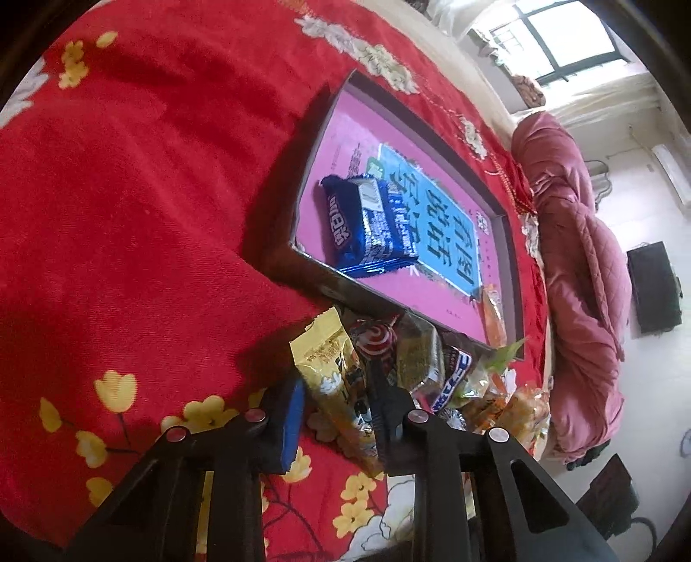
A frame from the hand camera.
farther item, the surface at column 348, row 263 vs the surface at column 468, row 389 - the surface at column 468, row 389
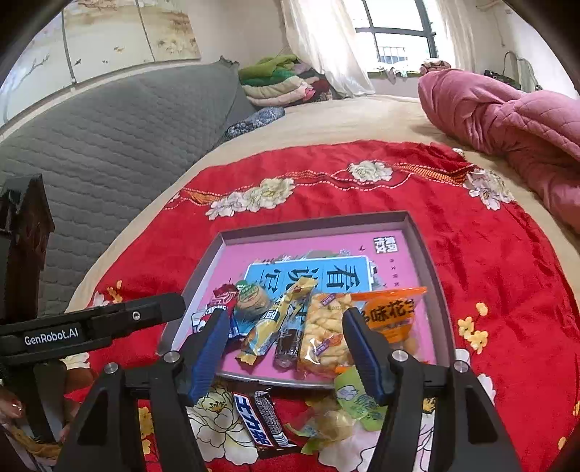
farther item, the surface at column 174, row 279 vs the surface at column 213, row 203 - the surface at column 213, row 203
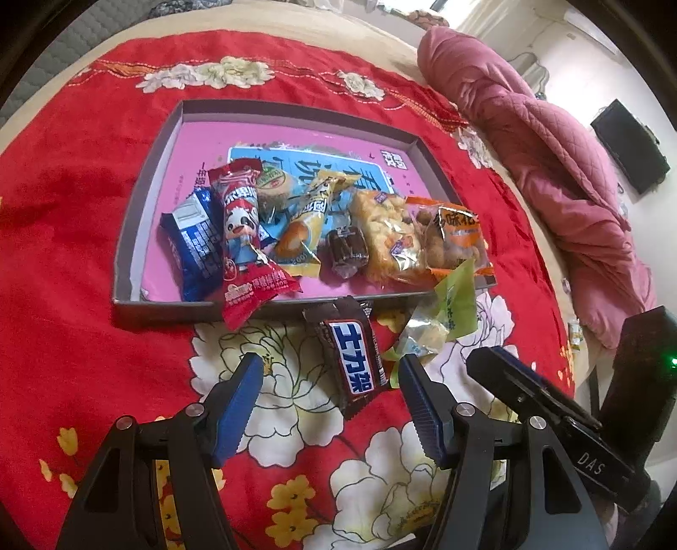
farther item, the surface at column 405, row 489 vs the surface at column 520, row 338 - the surface at column 520, row 338
